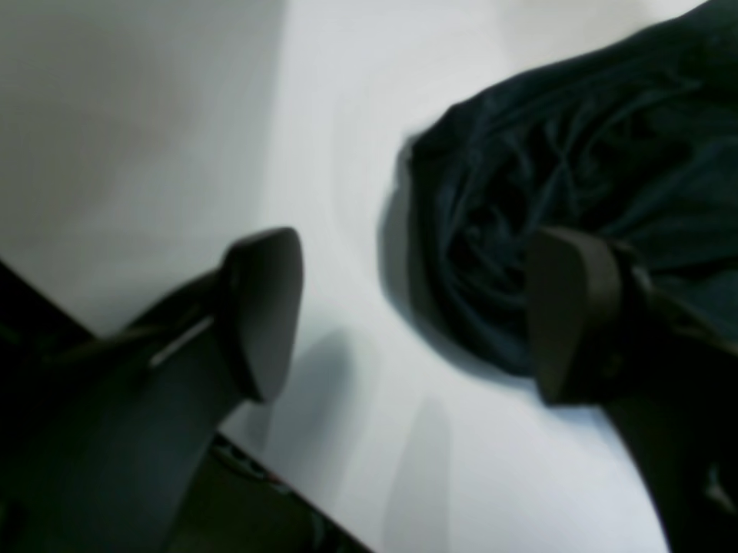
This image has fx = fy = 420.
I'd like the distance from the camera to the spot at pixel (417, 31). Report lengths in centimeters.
It's 18.3 cm away.
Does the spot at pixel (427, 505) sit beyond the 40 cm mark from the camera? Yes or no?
No.
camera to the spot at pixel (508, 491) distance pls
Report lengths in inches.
Looks like 6.5 in.
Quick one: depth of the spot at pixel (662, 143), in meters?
The spot at pixel (662, 143) sits about 0.192 m away.
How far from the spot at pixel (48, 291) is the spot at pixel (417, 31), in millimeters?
I'd say 170 mm.
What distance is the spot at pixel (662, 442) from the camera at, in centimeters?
Roughly 6.6 cm.
